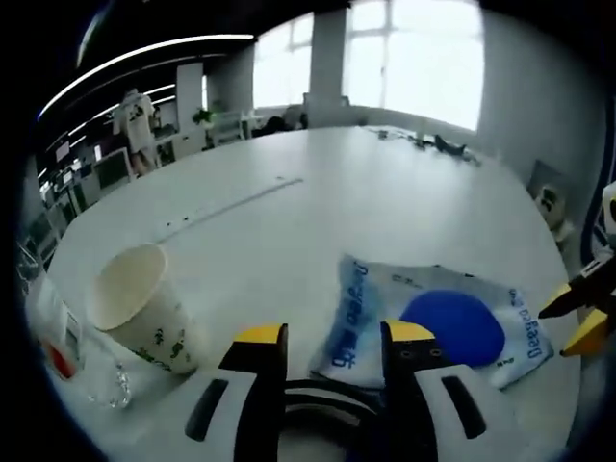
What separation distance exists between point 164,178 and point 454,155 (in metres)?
1.203

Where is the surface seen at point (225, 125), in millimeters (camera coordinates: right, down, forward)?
(-1501, -1628, 2375)

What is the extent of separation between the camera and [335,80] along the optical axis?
214.5 cm

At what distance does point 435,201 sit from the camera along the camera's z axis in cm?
34.2

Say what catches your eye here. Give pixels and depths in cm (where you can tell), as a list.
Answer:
- paper cup (139, 309)
- big white table (385, 203): 32.2 cm
- clear plastic bottle (53, 332)
- clear plastic bag (75, 359)

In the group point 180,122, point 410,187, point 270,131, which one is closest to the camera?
point 410,187

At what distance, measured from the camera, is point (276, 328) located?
0.097m

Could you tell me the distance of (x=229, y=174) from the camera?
1.384 feet

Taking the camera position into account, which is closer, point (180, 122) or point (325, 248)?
point (325, 248)

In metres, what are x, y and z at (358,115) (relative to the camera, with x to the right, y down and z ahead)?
(0.383, -1.568, 2.264)

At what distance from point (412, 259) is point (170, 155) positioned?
310.9 cm

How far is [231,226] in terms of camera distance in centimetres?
25.4

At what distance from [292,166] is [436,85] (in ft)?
6.980

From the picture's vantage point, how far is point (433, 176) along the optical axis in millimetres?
469

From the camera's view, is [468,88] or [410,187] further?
[468,88]

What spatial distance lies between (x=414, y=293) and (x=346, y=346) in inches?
3.06

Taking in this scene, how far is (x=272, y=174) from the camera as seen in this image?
1.355 ft

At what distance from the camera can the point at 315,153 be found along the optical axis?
0.565 metres
